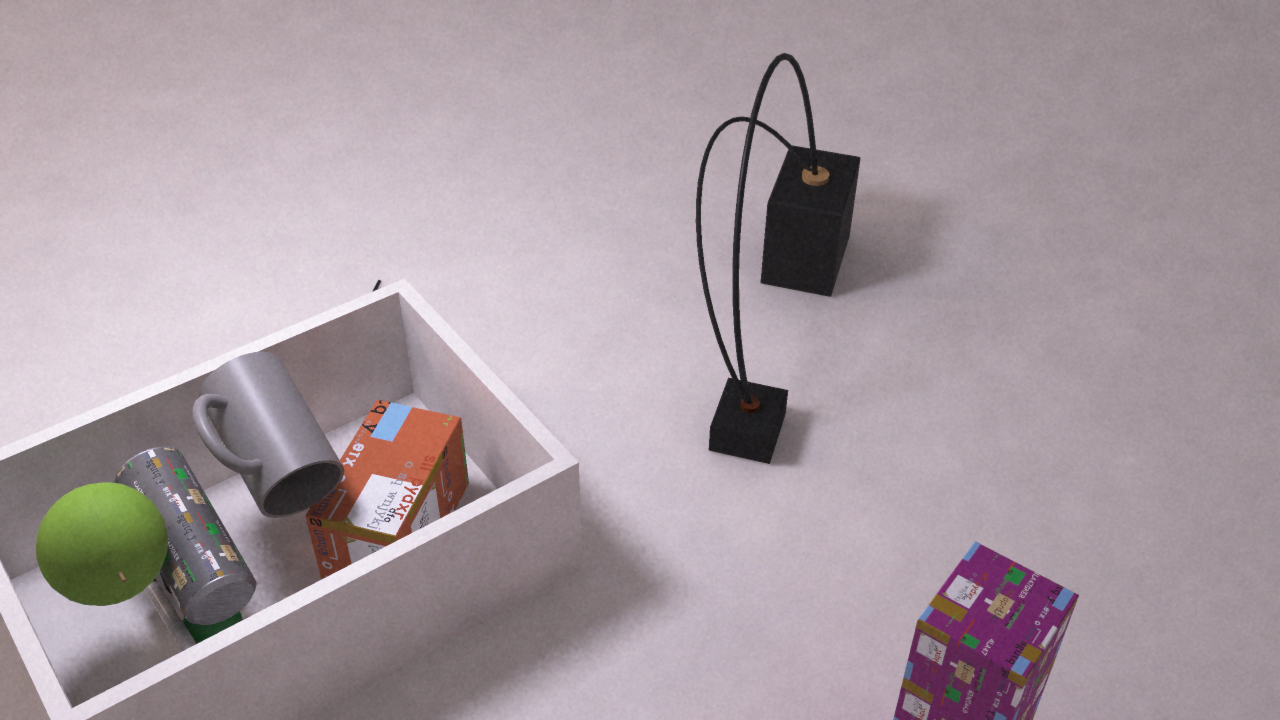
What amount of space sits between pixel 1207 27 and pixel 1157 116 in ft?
0.790

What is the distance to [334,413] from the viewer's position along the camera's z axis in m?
1.148

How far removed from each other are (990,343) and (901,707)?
1.664ft

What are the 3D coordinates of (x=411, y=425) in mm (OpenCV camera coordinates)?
(-180, 51, 1053)

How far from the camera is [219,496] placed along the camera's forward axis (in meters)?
1.102

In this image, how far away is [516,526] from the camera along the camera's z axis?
3.186 feet

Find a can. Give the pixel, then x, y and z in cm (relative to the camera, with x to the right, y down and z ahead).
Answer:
(192, 538), at (-31.5, 12.6, 94.2)

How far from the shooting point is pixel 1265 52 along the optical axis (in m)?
1.647

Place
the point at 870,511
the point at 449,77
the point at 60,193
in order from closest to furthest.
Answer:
the point at 870,511 → the point at 60,193 → the point at 449,77

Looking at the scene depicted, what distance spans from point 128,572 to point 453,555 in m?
0.216

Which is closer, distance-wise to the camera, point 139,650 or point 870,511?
point 139,650

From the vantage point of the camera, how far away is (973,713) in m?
0.789

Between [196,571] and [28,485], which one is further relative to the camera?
[28,485]

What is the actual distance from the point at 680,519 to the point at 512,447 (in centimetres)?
15.5

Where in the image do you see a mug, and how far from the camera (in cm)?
(266,434), 94.7 cm

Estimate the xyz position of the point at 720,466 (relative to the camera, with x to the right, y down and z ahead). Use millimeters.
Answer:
(68, 90, 1134)

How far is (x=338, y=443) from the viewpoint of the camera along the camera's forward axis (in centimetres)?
114.7

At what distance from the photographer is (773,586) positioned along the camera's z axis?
1.041 metres

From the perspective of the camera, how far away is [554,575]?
103.8 cm
